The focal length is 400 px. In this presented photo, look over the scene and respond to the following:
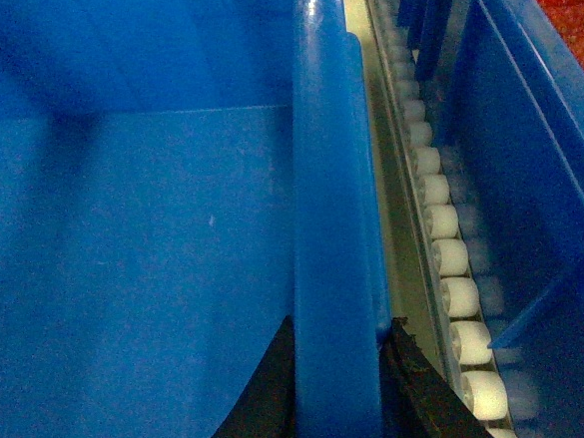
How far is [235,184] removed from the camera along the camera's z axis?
0.929 ft

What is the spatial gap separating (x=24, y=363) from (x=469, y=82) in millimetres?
330

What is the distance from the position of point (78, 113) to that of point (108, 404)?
22.7cm

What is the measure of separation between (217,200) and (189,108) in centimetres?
8.8

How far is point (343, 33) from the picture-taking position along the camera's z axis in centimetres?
12.3

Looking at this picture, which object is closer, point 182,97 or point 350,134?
point 350,134

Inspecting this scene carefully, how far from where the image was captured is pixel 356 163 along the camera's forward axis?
0.299ft

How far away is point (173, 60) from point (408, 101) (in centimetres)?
27.8

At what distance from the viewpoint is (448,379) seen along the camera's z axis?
0.902 ft

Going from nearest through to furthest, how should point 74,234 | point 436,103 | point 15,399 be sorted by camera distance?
1. point 15,399
2. point 74,234
3. point 436,103

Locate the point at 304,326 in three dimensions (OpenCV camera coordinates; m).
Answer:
(0.002, 0.020, 0.074)

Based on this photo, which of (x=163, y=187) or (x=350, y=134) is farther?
(x=163, y=187)

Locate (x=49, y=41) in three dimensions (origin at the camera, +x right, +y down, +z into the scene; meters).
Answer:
(-0.156, -0.114, 0.263)

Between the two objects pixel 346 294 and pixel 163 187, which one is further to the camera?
pixel 163 187

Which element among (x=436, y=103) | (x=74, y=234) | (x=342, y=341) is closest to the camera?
(x=342, y=341)

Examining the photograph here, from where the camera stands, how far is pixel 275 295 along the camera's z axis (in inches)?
9.38

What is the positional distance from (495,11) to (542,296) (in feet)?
0.484

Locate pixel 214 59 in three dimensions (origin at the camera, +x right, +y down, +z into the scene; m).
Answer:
(-0.052, -0.108, 0.274)

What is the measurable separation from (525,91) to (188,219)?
209 mm

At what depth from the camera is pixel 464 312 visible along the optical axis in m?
0.288

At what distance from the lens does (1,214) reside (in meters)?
0.294

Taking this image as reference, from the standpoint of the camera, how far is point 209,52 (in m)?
0.269

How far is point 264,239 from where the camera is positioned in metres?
0.259
